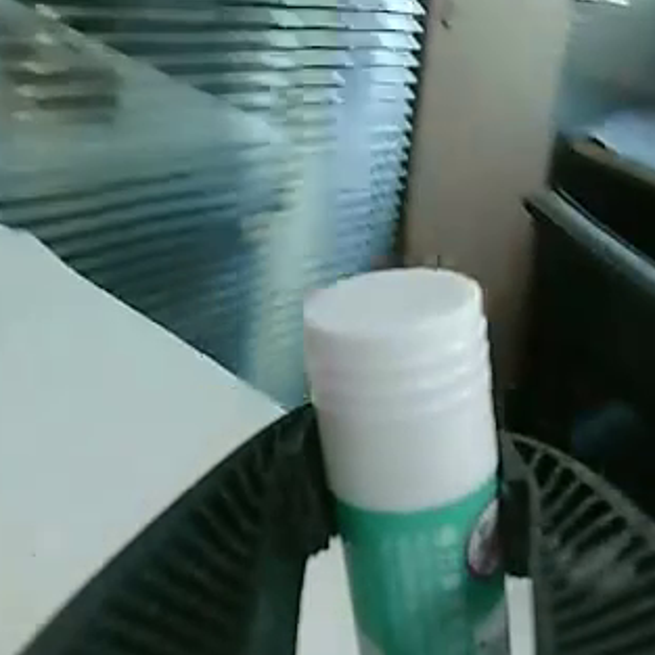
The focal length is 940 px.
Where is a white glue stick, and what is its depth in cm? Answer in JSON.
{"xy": [398, 340], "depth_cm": 11.2}
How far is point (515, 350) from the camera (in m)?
1.74
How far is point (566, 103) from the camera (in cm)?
167.0
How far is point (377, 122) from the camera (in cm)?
127.7
